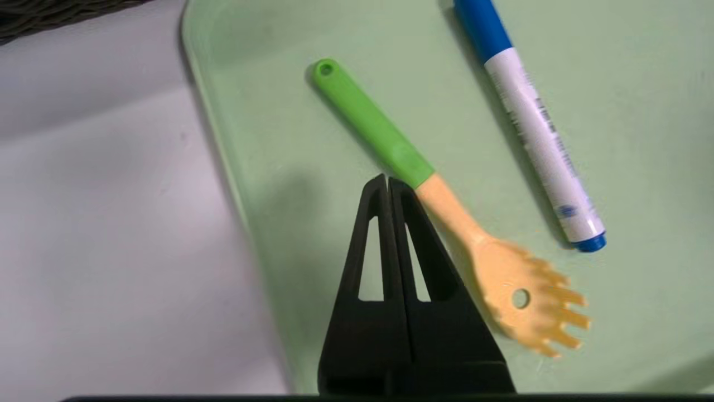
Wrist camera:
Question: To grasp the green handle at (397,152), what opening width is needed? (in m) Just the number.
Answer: 0.015

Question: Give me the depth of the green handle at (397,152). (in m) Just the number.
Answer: 0.175

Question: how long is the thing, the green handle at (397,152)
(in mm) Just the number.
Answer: 79

